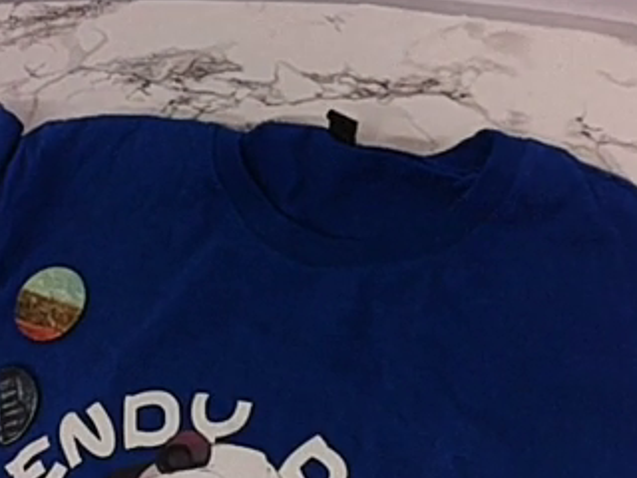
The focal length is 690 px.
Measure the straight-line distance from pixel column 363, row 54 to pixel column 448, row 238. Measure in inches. 5.7 in
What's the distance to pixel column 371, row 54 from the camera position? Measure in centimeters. 40.3 cm
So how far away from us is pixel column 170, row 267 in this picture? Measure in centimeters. 34.3 cm
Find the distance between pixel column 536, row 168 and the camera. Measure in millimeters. 315 mm
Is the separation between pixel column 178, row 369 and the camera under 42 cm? yep
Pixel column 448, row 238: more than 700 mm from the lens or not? nope
